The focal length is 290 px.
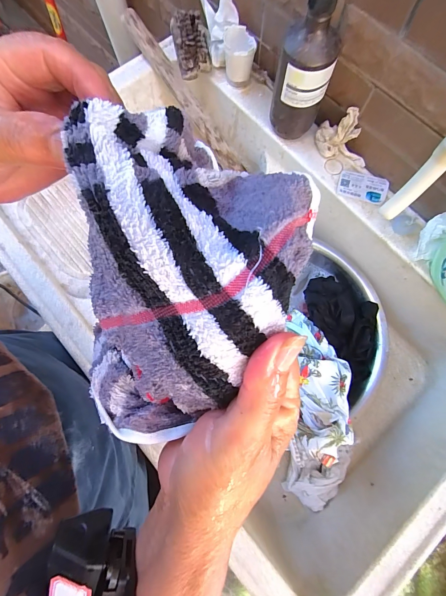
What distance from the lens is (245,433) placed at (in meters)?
0.124

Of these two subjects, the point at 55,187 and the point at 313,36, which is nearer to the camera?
the point at 313,36

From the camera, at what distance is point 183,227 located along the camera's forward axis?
0.372 ft

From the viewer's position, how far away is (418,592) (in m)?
1.004

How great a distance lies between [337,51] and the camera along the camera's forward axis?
0.399m

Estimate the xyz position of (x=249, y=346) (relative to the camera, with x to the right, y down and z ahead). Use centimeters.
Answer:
(1.1, 2.1, 12.2)

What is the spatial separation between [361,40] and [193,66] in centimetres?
31.4

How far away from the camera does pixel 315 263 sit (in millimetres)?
638

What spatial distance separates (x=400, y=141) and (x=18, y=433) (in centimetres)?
61.0

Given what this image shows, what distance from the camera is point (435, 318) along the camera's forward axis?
1.764 feet

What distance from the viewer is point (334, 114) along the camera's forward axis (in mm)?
508

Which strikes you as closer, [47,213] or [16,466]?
[16,466]

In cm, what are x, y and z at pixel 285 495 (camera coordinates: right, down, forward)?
(12.6, 39.4, 57.2)

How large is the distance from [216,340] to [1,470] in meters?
0.186

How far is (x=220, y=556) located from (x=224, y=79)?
2.322ft

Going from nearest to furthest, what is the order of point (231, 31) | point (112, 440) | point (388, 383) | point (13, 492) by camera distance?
1. point (13, 492)
2. point (112, 440)
3. point (231, 31)
4. point (388, 383)

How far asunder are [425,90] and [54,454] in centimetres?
58.9

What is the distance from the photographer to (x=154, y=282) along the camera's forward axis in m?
0.116

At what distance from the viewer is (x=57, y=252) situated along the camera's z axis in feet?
1.709

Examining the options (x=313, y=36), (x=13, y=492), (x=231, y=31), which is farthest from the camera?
(x=231, y=31)

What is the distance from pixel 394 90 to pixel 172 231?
483 millimetres

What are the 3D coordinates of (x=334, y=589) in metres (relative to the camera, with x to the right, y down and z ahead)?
(0.152, 0.399, 0.391)

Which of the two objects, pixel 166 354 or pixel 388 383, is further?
pixel 388 383
